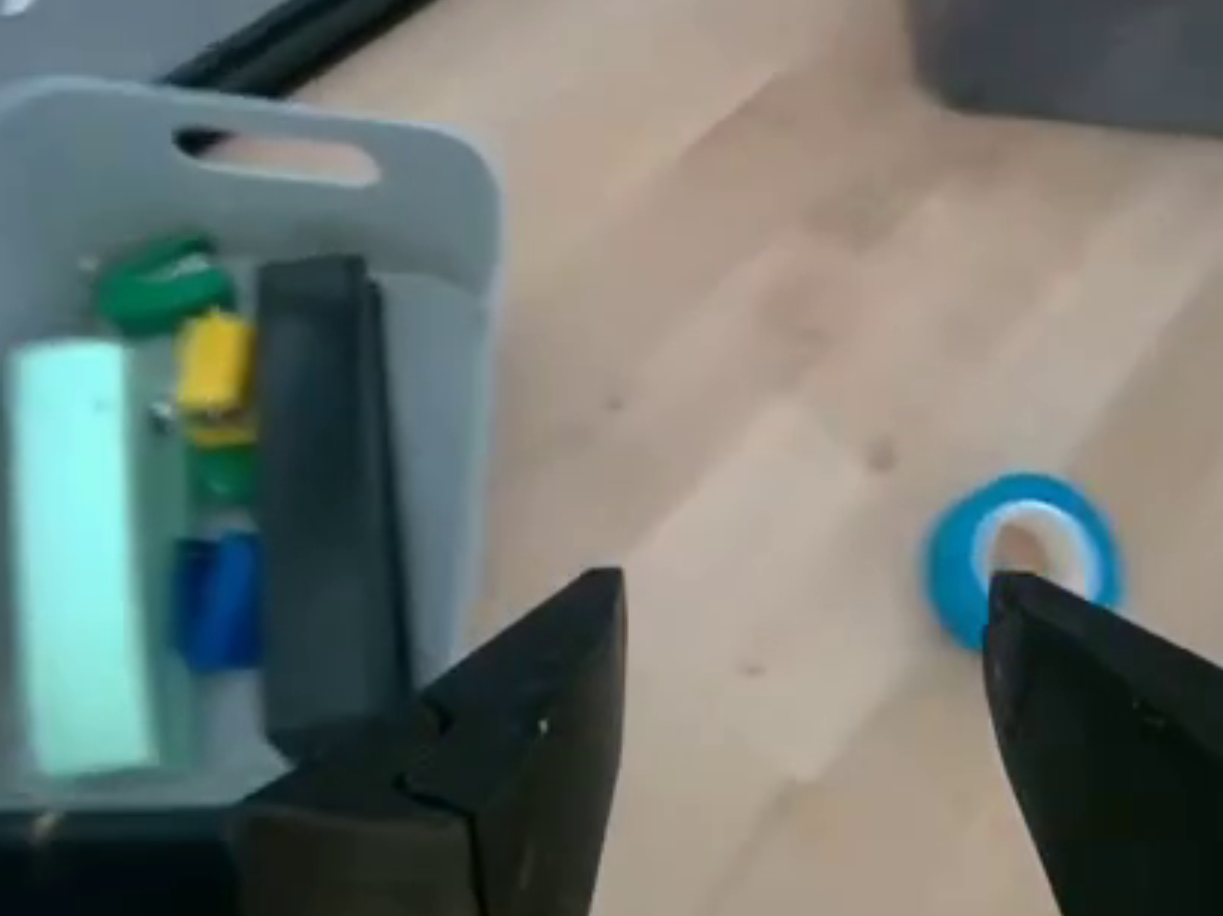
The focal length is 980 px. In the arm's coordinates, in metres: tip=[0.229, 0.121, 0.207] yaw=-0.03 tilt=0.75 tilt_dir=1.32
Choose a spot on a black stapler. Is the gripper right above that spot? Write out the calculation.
Black stapler: pixel (329, 530)
Spot straight below the gripper: (607, 737)
Offset right in the picture ≈ -0.080 m
Offset up in the picture ≈ 0.046 m
Picture right, in the arm's axes = (cos(yaw), sin(yaw)) = (cos(-0.03), sin(-0.03)) = (1.000, -0.030)
Picture up, in the arm's axes = (-sin(yaw), cos(yaw)) = (0.030, 1.000)
Move = offset right · picture right + offset up · picture up = -0.080 · (1.000, -0.030) + 0.046 · (0.030, 1.000) = (-0.079, 0.048) m
Goal = tip + move = (0.229, 0.121) + (-0.079, 0.048) = (0.150, 0.169) m
Length of the move = √((-0.079)² + 0.048²) = 0.092 m
Lined up (within 0.02 m)? 0.092 ≥ 0.02, so no
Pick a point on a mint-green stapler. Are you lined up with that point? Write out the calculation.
Mint-green stapler: pixel (73, 557)
Spot straight below the gripper: (607, 737)
Offset right in the picture ≈ -0.142 m
Offset up in the picture ≈ 0.038 m
Picture right, in the arm's axes = (cos(yaw), sin(yaw)) = (cos(-0.03), sin(-0.03)) = (1.000, -0.030)
Picture up, in the arm's axes = (-sin(yaw), cos(yaw)) = (0.030, 1.000)
Move = offset right · picture right + offset up · picture up = -0.142 · (1.000, -0.030) + 0.038 · (0.030, 1.000) = (-0.141, 0.042) m
Goal = tip + move = (0.229, 0.121) + (-0.141, 0.042) = (0.088, 0.163) m
Length of the move = √((-0.141)² + 0.042²) = 0.147 m
Lined up (within 0.02 m)? 0.147 ≥ 0.02, so no
